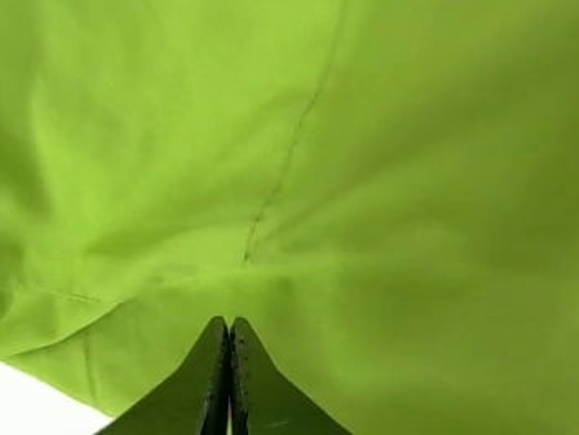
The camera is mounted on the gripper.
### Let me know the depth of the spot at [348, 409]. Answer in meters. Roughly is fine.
0.17 m

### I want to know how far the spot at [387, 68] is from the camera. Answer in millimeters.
178 mm

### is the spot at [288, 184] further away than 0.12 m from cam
yes

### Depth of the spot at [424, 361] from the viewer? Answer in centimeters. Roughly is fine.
17 cm

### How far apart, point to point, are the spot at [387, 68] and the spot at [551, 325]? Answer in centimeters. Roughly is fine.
8 cm

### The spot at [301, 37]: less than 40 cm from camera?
yes

